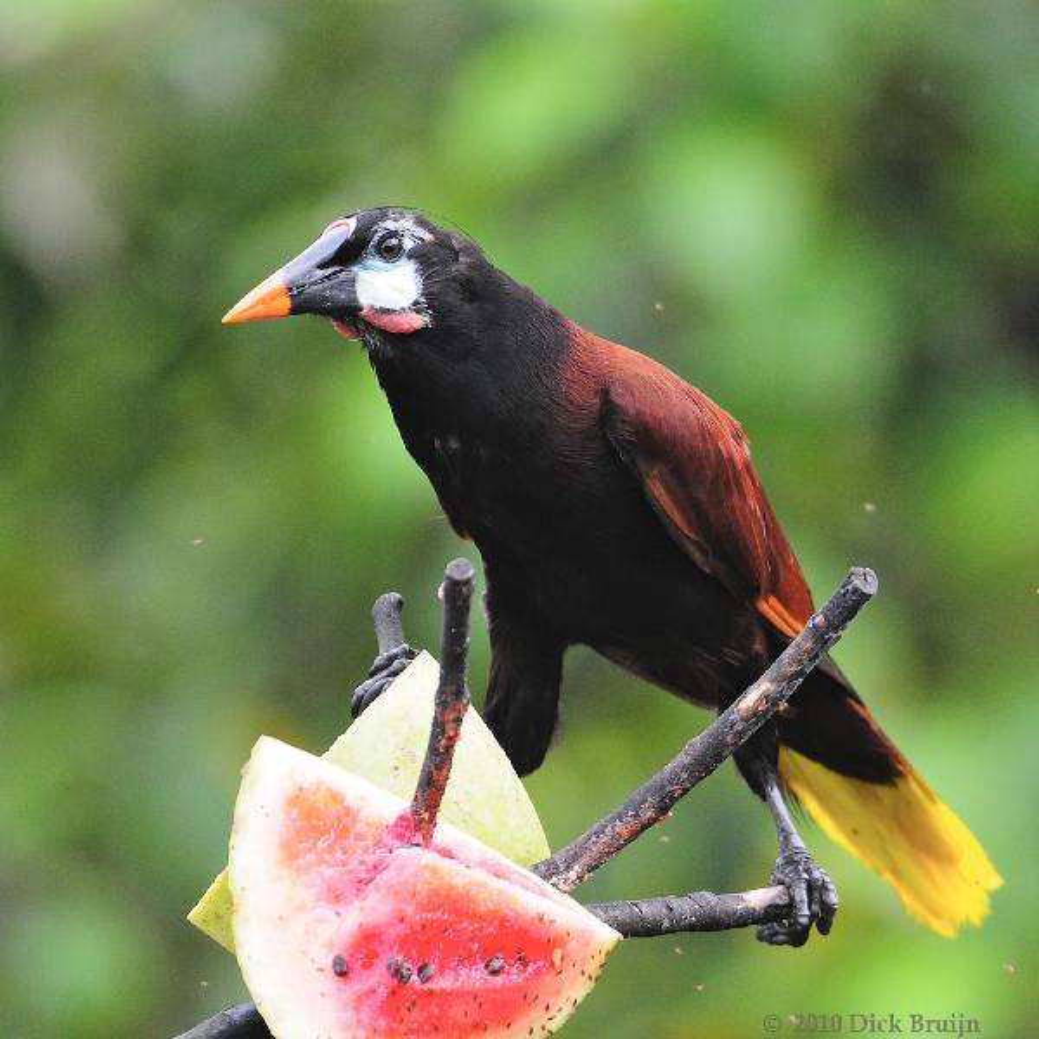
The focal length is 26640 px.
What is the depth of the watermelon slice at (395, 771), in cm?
935.2
